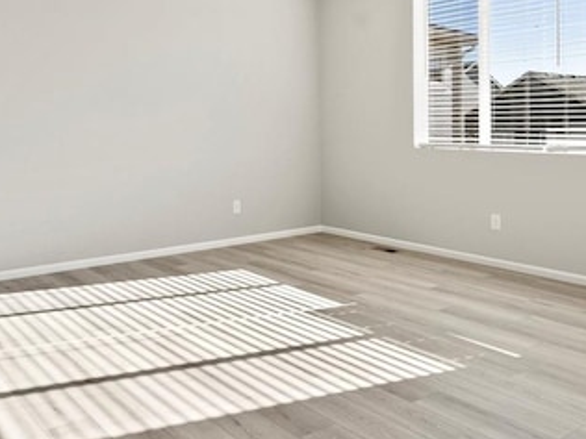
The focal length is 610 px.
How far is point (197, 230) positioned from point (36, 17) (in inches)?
86.7

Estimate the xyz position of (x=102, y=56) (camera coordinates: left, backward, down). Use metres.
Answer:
(1.49, -4.49, -1.27)

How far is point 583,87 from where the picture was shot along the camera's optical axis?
4308 mm

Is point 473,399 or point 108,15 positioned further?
point 108,15

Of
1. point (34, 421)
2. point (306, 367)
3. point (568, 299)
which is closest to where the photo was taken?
point (34, 421)

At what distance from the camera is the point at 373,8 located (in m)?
5.41

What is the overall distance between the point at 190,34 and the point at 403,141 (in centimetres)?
207

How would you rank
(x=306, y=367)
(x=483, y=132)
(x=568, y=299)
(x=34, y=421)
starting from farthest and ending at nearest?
(x=483, y=132) > (x=568, y=299) > (x=306, y=367) > (x=34, y=421)

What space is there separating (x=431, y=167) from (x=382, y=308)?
181 centimetres

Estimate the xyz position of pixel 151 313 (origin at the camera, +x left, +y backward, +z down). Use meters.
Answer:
(0.84, -3.60, 0.54)

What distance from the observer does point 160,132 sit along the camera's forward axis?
491 centimetres

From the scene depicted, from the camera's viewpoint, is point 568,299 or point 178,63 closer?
point 568,299

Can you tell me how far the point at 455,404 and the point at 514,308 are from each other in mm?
1444

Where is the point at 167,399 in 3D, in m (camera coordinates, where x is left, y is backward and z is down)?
(0.52, -2.55, 0.72)

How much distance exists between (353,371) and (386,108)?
3133mm

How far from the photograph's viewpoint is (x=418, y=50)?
5189mm

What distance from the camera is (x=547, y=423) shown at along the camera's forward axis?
2.46 m

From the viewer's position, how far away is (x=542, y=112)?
14.9ft

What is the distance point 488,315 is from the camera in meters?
3.70

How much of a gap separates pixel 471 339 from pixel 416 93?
101 inches

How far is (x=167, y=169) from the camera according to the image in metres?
4.99

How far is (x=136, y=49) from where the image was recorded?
4.66 meters

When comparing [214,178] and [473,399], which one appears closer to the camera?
[473,399]
